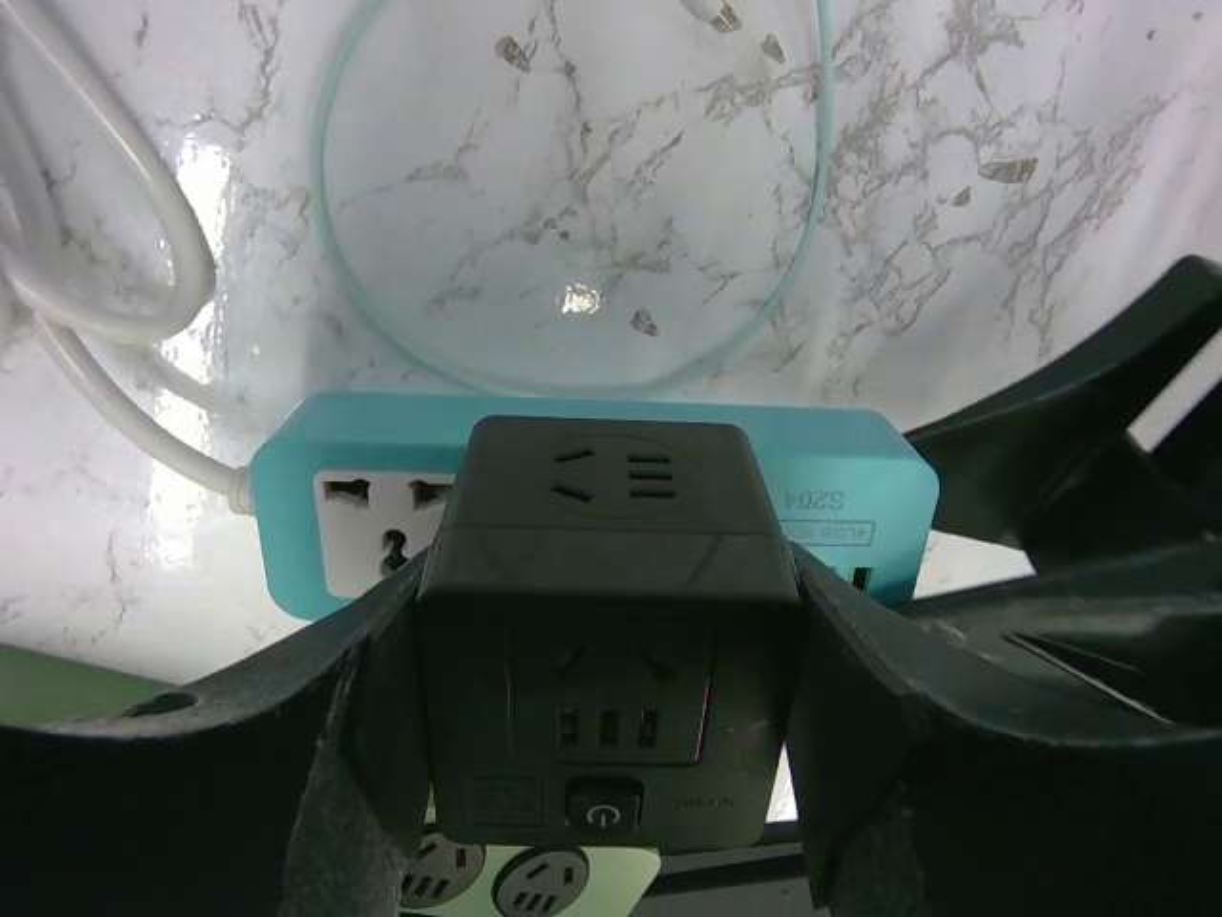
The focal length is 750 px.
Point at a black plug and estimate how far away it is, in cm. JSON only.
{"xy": [608, 606], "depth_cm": 10.8}
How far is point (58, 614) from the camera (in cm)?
21.1
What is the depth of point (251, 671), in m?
0.083
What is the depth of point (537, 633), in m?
0.110
